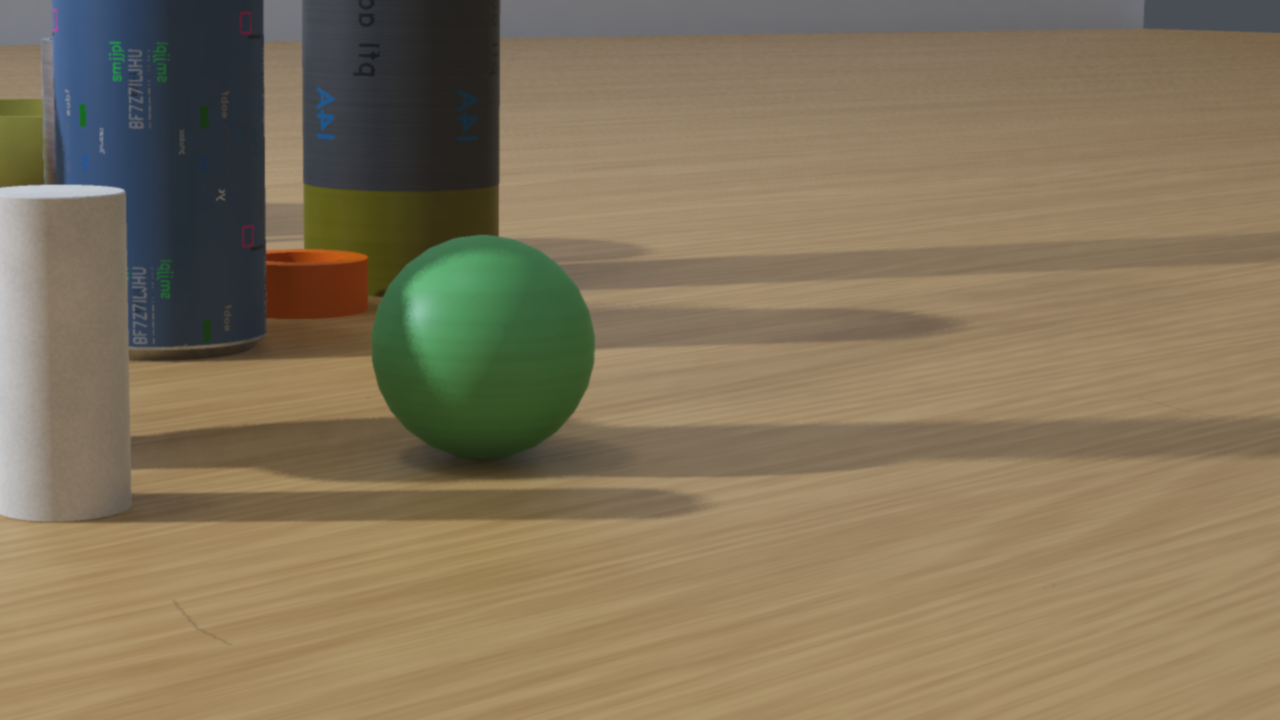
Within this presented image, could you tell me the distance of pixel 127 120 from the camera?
754 millimetres

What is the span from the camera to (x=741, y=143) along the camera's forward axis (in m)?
1.76

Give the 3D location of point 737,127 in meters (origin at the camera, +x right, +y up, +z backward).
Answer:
(0.077, 0.183, -1.935)

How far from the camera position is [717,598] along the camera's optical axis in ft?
1.61

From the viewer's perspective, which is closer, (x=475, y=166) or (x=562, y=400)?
(x=562, y=400)

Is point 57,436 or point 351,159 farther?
point 351,159

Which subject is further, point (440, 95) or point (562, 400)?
point (440, 95)

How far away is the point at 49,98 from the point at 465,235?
0.18 meters

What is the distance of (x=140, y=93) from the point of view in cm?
75.3

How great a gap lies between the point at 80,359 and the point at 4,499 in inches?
1.47

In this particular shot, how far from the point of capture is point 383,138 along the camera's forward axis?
916 millimetres

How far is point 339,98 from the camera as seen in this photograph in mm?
919

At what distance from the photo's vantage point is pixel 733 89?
8.317ft

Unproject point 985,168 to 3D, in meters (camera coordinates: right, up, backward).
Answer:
(0.221, 0.122, -1.569)

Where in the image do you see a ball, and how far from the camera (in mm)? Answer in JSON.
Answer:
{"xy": [483, 347], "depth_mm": 595}

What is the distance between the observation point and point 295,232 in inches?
44.90

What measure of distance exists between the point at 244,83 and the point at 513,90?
169.0 cm

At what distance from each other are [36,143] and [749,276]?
0.32 m
